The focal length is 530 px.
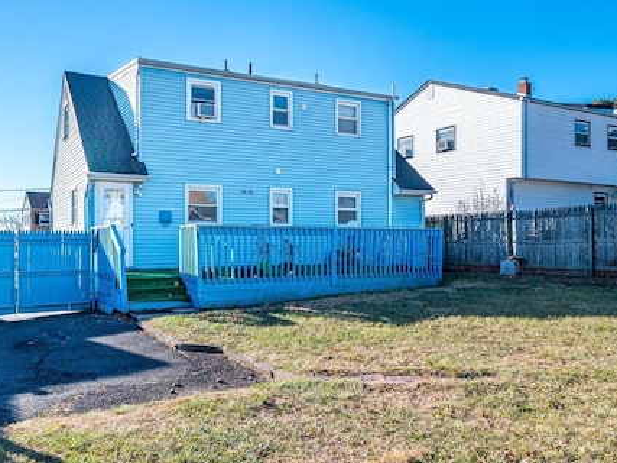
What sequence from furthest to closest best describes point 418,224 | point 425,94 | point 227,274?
point 425,94, point 418,224, point 227,274

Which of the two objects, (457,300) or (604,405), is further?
(457,300)

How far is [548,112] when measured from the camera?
21811 millimetres

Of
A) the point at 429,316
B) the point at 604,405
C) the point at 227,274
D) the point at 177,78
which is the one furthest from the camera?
the point at 177,78

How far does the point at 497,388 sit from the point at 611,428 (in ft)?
3.64

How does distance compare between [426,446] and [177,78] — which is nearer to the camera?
[426,446]

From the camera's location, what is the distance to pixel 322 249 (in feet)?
38.9

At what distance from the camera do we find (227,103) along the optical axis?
1466 cm

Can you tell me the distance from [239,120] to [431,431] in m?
12.3

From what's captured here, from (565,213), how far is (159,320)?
11516 millimetres

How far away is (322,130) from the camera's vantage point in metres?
16.2

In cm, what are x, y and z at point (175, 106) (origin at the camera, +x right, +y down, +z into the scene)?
(-354, -332, 1388)

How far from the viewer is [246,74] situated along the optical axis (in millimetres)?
14742

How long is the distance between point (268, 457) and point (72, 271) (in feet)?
30.6

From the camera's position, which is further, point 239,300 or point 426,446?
point 239,300

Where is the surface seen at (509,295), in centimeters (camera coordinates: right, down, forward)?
(410, 132, 1121)

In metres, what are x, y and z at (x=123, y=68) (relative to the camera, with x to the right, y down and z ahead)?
(-5.07, -4.45, 14.21)

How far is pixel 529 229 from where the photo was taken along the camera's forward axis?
15896 millimetres

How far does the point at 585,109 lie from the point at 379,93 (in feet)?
36.5

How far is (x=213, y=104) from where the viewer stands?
14.5 meters

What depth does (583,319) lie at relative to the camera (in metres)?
8.47

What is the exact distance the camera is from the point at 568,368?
18.2 ft

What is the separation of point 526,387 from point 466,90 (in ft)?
65.8
